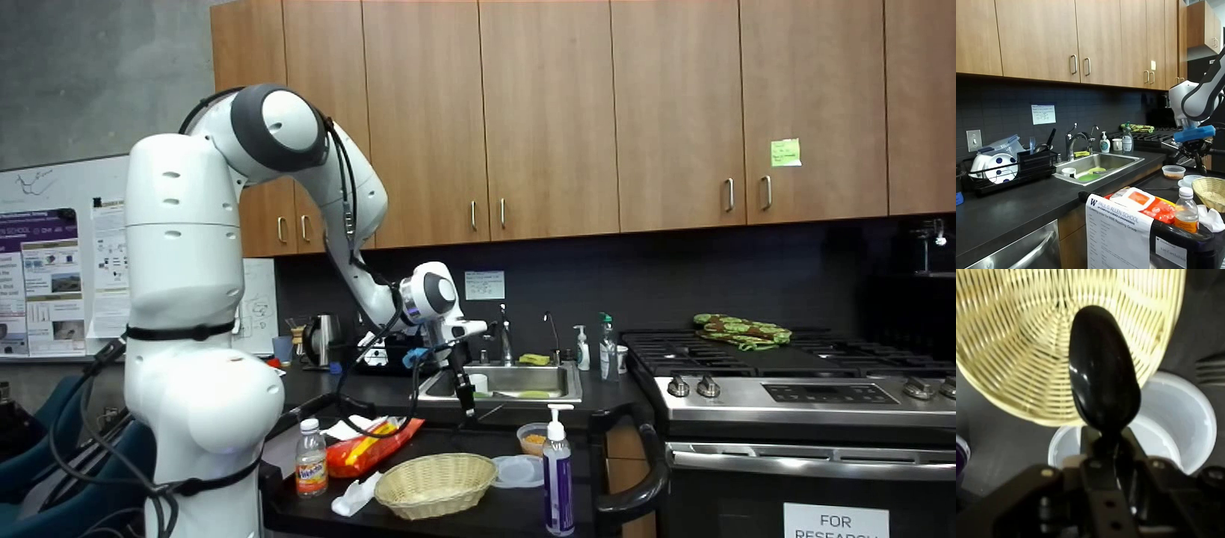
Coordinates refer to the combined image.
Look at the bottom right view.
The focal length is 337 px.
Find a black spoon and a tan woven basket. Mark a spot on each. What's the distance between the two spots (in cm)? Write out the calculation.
Black spoon: at (1103, 370), depth ≈ 14.7 cm
Tan woven basket: at (1029, 339), depth ≈ 27.8 cm
Offset in the image plane ≈ 5.7 cm
Depth offset = 27.8 - 14.7 = 13.1 cm
Straight-line distance = sqrt(offset in the image plane^2 + depth offset^2) = sqrt(5.7^2 + 13.1^2) = 14.3 cm
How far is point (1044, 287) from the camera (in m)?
0.258
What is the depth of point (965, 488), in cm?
40.1
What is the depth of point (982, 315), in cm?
25.6
